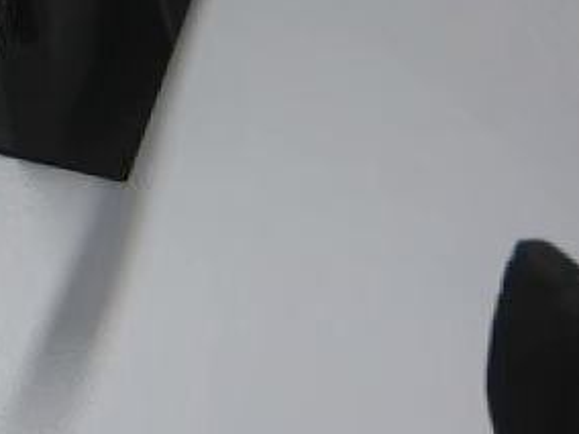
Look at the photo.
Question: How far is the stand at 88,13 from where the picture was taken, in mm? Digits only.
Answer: 395

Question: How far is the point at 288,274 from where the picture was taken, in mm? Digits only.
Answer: 396

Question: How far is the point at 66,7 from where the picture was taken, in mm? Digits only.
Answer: 361

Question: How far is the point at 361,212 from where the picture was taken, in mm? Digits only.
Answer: 416

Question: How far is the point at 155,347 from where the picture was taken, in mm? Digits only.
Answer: 372

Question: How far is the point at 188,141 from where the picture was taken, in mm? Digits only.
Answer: 424

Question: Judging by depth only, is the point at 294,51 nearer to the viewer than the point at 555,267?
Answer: no

